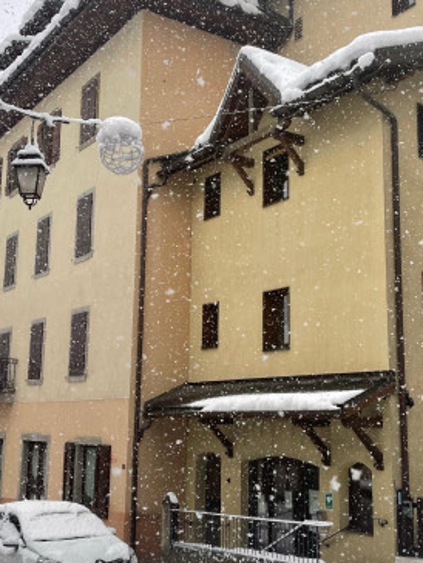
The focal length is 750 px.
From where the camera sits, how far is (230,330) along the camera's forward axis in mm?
18320

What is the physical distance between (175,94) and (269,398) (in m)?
9.31

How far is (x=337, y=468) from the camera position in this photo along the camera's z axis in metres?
14.8

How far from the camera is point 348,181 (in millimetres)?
15632

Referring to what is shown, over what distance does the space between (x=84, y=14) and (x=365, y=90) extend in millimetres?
9152

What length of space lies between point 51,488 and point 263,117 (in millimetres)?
11820

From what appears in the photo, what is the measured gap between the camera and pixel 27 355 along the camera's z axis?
2432 centimetres

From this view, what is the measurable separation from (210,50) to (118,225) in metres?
5.78

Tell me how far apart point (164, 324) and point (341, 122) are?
6817mm

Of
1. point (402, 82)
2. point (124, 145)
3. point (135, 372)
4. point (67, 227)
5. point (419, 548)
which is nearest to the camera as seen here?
point (124, 145)

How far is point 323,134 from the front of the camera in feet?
54.3

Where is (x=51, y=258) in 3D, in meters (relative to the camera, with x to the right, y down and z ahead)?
(-4.95, -0.72, 23.58)

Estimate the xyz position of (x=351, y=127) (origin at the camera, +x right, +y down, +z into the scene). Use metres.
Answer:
(2.94, -3.25, 15.75)

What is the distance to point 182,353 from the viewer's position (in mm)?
19484

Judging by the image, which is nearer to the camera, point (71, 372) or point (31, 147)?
point (31, 147)

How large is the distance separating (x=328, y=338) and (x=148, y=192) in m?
6.54

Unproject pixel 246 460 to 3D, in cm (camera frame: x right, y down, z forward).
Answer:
(80, 409, 1726)

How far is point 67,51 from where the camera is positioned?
22.7m

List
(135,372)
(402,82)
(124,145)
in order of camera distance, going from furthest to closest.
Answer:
1. (135,372)
2. (402,82)
3. (124,145)

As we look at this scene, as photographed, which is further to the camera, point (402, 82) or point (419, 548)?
point (402, 82)

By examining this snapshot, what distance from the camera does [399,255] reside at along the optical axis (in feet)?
47.6

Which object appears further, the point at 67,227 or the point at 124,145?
the point at 67,227

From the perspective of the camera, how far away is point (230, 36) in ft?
70.8
